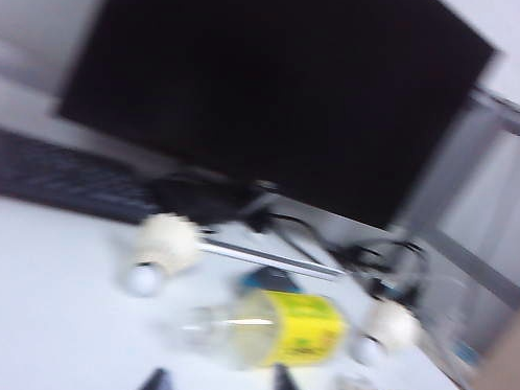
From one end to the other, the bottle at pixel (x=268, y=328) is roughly 15.6 centimeters.
